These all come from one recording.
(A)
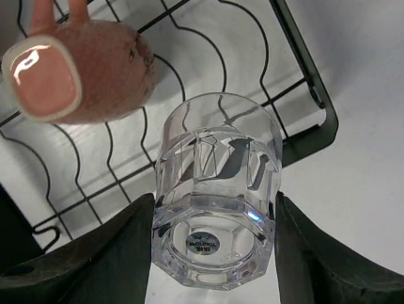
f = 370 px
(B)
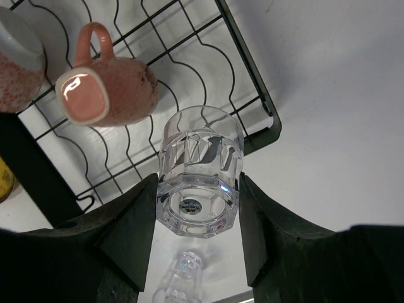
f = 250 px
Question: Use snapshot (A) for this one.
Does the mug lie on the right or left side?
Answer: left

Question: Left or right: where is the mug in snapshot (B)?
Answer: left

